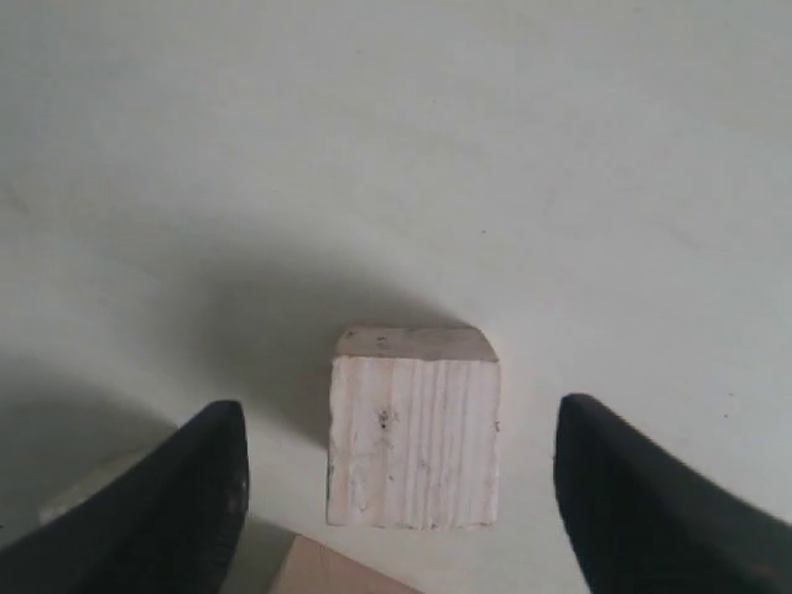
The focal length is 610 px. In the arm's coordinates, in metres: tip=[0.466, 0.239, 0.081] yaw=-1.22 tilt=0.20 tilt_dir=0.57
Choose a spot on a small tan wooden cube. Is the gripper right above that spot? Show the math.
Small tan wooden cube: at (413, 392)
Where the gripper would land: (404, 368)
Offset right in the image ~ 0.003 m
Offset up in the image ~ -0.007 m
Image right, in the arm's axes = (cos(yaw), sin(yaw)) = (cos(-1.22), sin(-1.22)) = (0.344, -0.939)
Image up, in the arm's axes = (-sin(yaw), cos(yaw)) = (0.939, 0.344)
Move = offset right * image right + offset up * image up = 0.003 * (0.344, -0.939) + (-0.007) * (0.939, 0.344) = (-0.006, -0.005) m
Target = tip + move = (0.466, 0.239) + (-0.006, -0.005) = (0.460, 0.234) m
Distance to move = sqrt((-0.006)**2 + (-0.005)**2) = 0.008 m
Lined up (within 0.02 m)? 0.008 < 0.02, so yes
